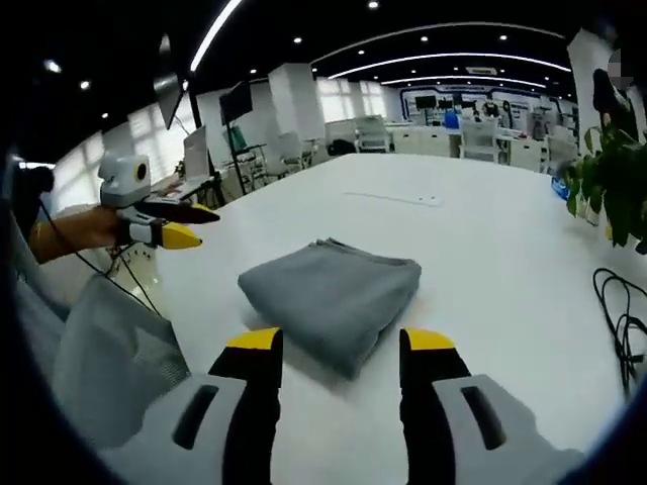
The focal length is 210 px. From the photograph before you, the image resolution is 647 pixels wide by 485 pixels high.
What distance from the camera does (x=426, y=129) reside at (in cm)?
232.0

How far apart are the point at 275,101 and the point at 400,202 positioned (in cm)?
483.7

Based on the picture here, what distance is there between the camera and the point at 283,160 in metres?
3.39

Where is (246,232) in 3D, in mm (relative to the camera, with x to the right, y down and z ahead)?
(-231, -6, 523)

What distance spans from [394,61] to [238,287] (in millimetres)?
5887

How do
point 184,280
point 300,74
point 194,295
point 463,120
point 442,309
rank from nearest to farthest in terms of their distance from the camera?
point 442,309
point 194,295
point 184,280
point 463,120
point 300,74

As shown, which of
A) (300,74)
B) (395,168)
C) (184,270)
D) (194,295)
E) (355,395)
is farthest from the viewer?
(300,74)

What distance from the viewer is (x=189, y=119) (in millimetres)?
3343

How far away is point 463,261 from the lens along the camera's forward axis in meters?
0.30

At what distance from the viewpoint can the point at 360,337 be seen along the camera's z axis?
179mm

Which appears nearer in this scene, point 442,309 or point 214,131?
point 442,309

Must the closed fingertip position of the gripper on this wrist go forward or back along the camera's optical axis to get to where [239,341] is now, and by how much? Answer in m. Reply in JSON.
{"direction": "back", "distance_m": 0.043}

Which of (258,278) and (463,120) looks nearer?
(258,278)

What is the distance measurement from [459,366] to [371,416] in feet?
0.46

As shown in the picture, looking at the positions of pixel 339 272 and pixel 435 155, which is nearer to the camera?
pixel 339 272

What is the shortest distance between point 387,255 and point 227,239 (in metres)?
0.40

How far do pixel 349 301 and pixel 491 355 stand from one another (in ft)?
0.58

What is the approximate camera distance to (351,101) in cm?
563.5

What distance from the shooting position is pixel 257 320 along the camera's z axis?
268 millimetres

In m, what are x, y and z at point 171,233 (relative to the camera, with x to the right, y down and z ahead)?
(-0.185, -0.002, 0.190)

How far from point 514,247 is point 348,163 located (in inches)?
34.74

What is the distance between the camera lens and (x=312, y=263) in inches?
11.42

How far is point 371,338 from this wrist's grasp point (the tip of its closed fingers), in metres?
0.08

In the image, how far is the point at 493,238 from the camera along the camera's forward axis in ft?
1.05

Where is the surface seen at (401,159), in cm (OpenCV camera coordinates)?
(32.4, -36.9, 95.4)

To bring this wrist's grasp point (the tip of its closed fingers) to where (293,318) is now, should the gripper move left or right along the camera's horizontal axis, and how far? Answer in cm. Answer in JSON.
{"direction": "left", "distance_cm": 5.4}

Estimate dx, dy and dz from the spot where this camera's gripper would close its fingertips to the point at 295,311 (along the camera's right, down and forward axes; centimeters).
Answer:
(-5.2, 2.4, 8.3)
